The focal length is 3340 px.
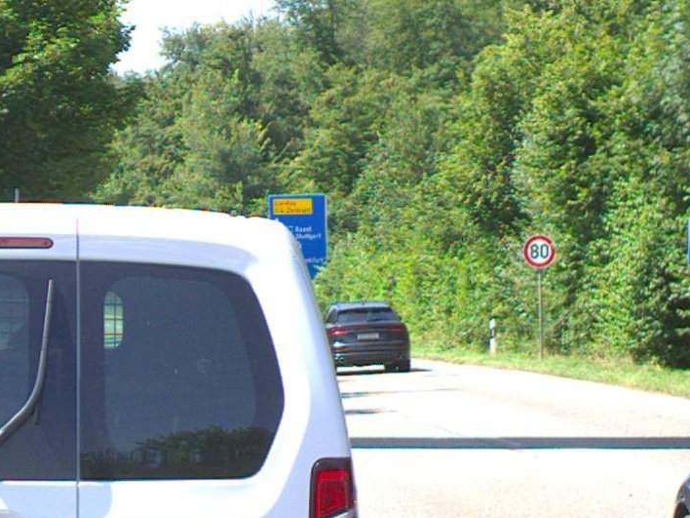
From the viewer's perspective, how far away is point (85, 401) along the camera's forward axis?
26.3ft

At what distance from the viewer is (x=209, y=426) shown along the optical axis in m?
8.18

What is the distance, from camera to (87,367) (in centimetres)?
798

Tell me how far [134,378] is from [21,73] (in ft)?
132

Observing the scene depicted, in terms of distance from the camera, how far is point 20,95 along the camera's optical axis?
48.0 meters

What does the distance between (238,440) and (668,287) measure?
57501 millimetres

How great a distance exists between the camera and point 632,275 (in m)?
70.8

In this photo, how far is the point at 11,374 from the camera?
376 inches

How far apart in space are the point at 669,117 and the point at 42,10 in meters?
18.4

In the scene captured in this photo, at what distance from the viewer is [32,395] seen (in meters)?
9.52

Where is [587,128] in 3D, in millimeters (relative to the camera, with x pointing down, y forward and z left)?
(-2757, 71614, -5149)

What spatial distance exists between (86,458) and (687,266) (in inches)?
2304

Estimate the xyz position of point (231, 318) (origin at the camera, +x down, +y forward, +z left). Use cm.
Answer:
(14, 812, 27)

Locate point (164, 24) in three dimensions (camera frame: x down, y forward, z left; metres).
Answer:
(-4.19, 60.15, 3.24)

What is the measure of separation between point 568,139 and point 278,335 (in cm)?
6469

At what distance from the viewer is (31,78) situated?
47201 millimetres

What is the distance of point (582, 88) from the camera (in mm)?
71572
